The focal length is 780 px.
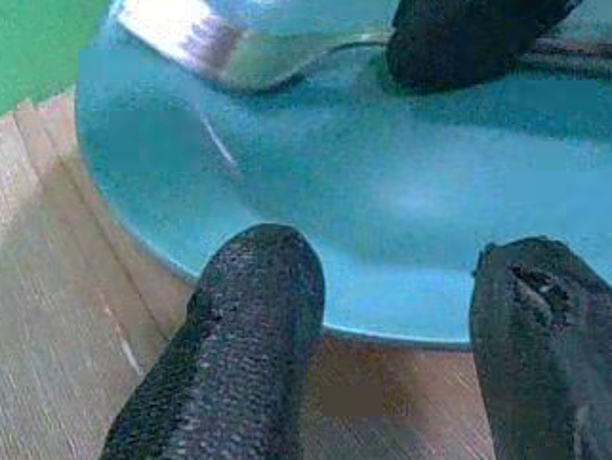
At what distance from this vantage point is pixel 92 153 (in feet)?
0.63

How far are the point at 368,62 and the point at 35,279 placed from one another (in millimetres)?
135

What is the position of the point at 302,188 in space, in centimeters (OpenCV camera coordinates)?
(-0.1, -1.1, 20.7)

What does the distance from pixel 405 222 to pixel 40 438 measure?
120 millimetres

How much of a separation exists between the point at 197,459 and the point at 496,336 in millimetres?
40

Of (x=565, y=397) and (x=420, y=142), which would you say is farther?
(x=420, y=142)

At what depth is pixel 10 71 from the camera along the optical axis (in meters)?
0.34

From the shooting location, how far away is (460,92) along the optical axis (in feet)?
0.71

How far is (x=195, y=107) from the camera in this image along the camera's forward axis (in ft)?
0.73

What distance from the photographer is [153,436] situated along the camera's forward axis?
64mm

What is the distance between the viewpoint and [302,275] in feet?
0.28

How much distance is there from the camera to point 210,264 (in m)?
0.09

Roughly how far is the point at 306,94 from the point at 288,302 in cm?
16.3

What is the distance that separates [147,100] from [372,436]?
0.349 ft

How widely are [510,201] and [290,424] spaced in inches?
5.17

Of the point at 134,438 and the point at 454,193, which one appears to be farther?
the point at 454,193

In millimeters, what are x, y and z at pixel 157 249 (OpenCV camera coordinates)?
(-30, 4, 163)

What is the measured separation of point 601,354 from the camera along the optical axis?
69 millimetres

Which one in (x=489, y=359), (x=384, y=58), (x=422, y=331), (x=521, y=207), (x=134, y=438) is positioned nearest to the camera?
(x=134, y=438)

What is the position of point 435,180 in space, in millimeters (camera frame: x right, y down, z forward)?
(33, -13, 200)

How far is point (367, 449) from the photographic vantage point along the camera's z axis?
19.1 cm

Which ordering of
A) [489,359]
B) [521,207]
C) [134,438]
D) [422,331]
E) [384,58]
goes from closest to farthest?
[134,438]
[489,359]
[422,331]
[521,207]
[384,58]

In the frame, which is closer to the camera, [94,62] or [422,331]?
[422,331]
